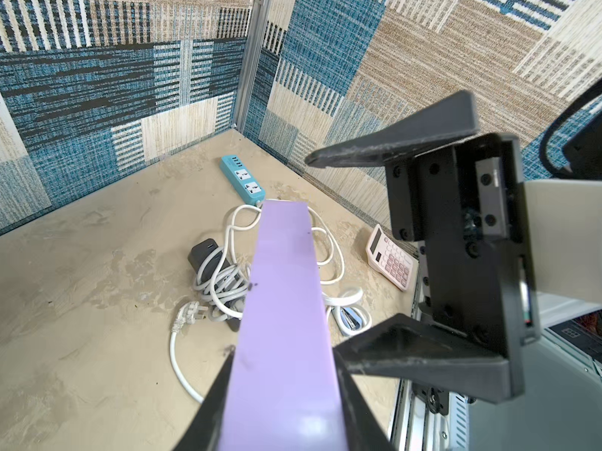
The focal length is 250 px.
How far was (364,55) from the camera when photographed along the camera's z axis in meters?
0.596

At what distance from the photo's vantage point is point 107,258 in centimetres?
42.9

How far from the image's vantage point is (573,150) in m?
0.174

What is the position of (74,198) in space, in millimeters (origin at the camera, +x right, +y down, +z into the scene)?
(-457, -52, 478)

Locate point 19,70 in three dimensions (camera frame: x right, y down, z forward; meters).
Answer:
(-0.382, -0.198, 0.311)

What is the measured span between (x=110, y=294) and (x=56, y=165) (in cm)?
23.9

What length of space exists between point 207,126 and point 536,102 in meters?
0.771

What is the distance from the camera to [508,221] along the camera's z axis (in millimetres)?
144

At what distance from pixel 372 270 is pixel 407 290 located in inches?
3.95

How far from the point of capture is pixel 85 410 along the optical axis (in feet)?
1.028

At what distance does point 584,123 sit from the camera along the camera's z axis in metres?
0.511

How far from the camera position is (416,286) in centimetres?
68.9

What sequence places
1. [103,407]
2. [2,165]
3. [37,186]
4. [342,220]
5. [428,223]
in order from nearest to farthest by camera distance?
[428,223] → [103,407] → [2,165] → [37,186] → [342,220]

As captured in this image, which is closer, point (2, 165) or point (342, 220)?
point (2, 165)

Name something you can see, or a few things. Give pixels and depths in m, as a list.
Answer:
- dark adapter (204,250): 0.442 m

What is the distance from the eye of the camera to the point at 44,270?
0.381 metres

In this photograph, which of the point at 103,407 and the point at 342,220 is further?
the point at 342,220

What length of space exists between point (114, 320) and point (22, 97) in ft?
1.091
